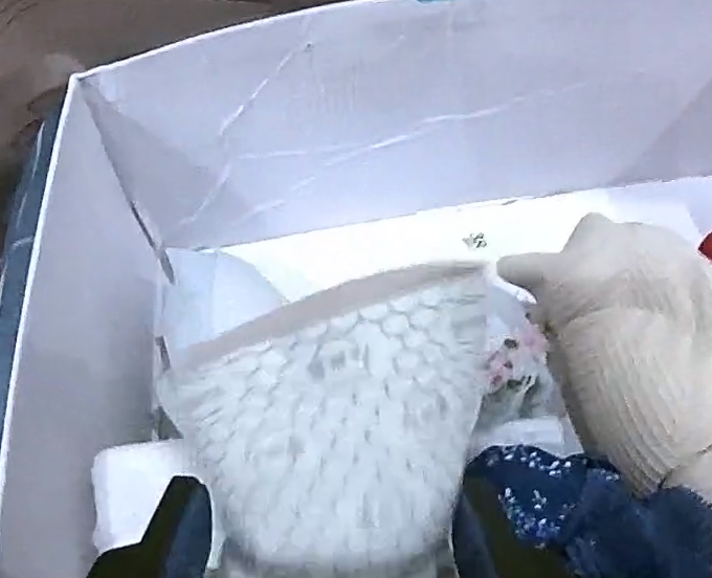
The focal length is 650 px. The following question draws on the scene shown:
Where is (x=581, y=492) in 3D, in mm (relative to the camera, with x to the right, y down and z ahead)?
(65, 57, 170)

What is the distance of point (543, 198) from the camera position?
298 mm

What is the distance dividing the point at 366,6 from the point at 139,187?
4.67 inches

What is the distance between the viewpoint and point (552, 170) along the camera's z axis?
0.938ft

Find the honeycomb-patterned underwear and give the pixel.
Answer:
(331, 423)

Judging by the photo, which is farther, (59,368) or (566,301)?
(566,301)

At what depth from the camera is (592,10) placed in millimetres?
220

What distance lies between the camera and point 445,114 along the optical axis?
25.5cm

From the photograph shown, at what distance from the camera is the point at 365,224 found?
0.298 m

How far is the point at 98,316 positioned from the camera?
0.195 m

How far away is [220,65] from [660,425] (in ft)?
0.628

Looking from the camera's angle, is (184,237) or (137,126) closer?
(137,126)

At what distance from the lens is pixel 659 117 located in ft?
0.873

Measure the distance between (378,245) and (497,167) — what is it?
0.213ft

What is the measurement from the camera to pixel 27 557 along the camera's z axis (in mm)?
121

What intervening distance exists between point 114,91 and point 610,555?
223mm

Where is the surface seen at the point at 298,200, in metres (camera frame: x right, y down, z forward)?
(-0.025, -0.039, 0.282)

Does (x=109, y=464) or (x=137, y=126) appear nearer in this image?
(x=109, y=464)
